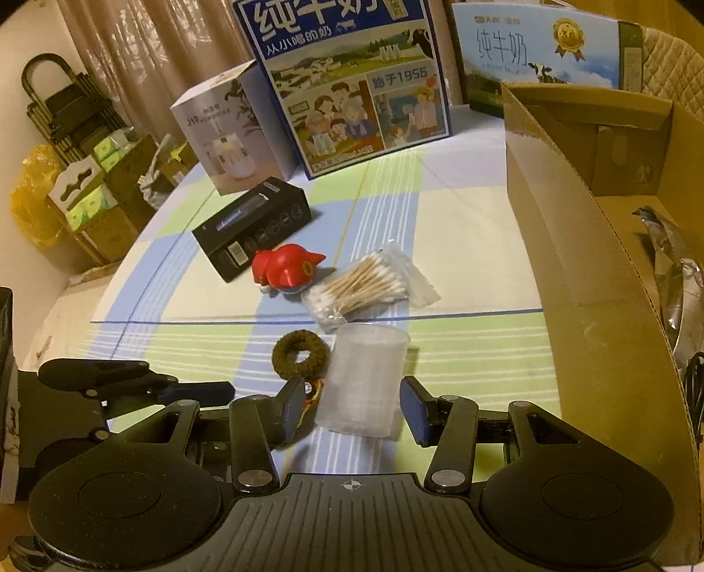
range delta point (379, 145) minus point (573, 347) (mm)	270
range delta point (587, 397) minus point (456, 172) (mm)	-239
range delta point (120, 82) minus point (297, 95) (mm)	808
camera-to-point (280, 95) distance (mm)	347
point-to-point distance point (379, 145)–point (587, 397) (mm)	410
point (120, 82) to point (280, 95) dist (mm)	1729
